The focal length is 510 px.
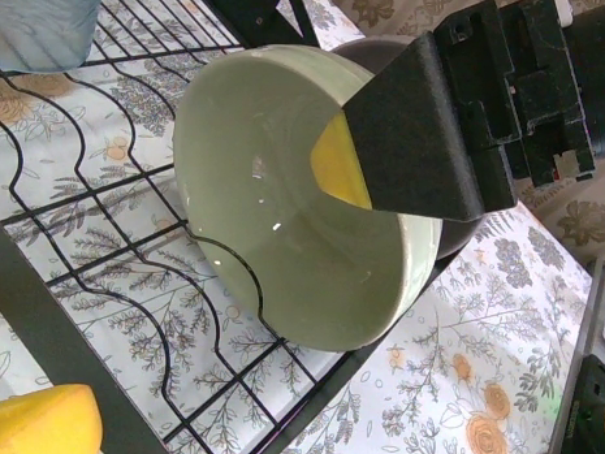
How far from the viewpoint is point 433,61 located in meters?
0.15

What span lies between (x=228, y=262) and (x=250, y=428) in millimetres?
95

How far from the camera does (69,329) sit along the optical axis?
0.619 ft

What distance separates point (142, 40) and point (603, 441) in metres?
0.50

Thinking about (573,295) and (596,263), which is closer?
(573,295)

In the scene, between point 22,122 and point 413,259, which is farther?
point 22,122

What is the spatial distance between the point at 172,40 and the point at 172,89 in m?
0.06

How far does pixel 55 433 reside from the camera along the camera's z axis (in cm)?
8.6

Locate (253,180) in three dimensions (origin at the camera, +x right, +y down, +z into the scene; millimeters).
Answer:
(-28, -27, 296)

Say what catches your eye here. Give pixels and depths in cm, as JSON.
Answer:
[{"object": "cream-green bowl", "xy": [271, 219], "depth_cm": 30.1}]

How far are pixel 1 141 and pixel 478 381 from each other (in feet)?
1.20

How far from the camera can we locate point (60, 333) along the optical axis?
194 mm

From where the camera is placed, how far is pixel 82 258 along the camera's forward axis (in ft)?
0.94

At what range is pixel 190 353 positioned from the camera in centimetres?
28.5

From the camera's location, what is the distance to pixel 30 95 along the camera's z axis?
0.33 metres

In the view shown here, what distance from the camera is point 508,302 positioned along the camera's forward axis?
0.48m

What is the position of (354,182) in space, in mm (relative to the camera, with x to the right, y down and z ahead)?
(18, -15, 176)

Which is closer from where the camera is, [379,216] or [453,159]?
[453,159]
